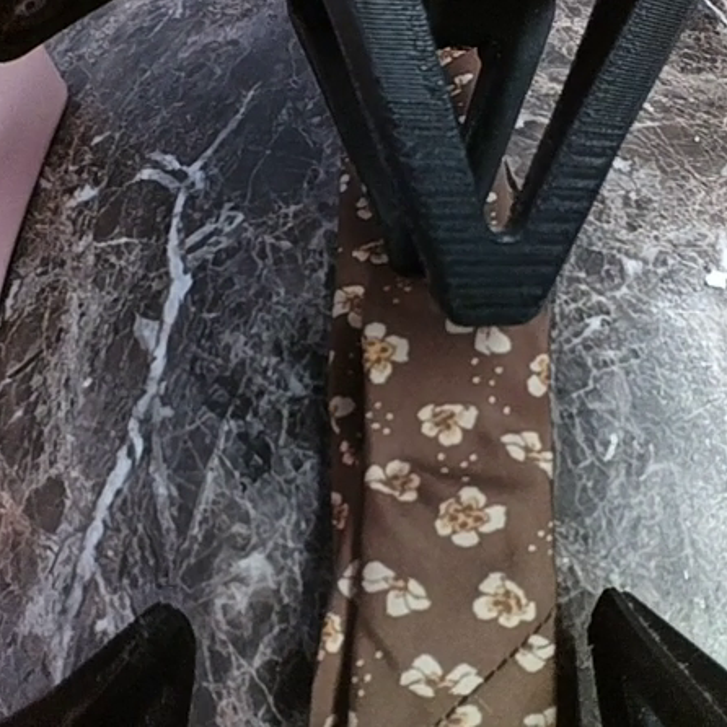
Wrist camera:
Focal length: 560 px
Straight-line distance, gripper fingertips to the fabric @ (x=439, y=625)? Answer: 0.015 metres
